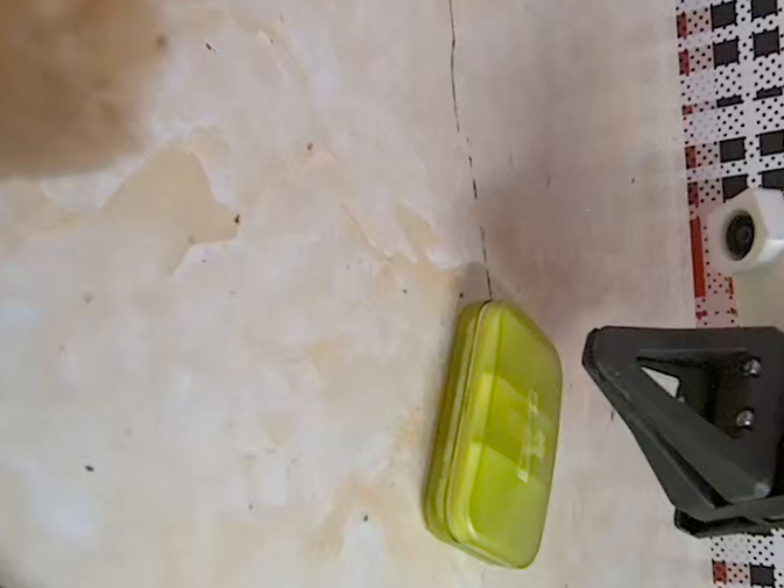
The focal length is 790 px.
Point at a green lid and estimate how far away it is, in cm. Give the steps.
Location: (488, 493)
Opposite edges: (478, 555), (518, 310)
Apparent size = √((518 − 478)² + (555 − 310)²) = 248 px
True size ≈ 9.6 cm
Distance = focal length × true size / apparent size = 790 × 9.6 / 248 = 30.6 cm
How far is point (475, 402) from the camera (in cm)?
30.9
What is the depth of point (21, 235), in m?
0.175
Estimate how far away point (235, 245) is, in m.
0.229
